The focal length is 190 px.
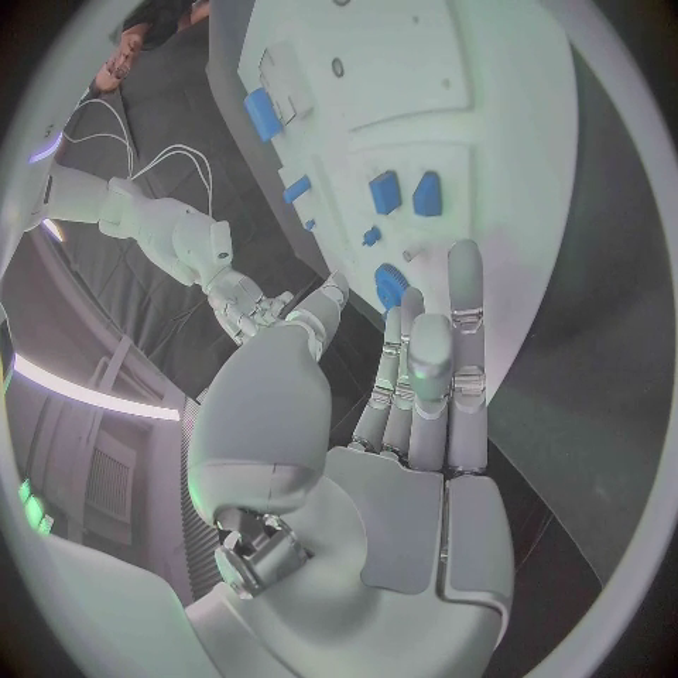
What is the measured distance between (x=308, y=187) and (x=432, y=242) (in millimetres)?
178

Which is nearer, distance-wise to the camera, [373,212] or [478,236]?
[478,236]

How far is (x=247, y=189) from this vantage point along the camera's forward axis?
0.89 metres

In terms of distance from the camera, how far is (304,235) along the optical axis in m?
0.47

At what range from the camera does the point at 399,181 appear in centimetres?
11.9

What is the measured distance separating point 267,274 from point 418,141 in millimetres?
1224

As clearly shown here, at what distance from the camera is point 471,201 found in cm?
8.6

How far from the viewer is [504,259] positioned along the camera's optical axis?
3.49 inches

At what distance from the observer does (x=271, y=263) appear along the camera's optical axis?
114.9 cm

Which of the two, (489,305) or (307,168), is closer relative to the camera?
(489,305)

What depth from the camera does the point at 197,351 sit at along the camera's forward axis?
1.06 m

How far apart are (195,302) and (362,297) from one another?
112.1 centimetres

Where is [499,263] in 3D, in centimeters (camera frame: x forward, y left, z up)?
(9.4, -9.8, 3.9)

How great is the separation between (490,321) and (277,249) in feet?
4.03

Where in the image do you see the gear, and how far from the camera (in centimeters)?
(391, 287), 19.6 centimeters

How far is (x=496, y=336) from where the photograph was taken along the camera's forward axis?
125 millimetres

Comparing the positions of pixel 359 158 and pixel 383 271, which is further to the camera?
pixel 383 271

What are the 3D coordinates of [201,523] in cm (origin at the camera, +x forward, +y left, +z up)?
(75.1, 83.4, -86.2)
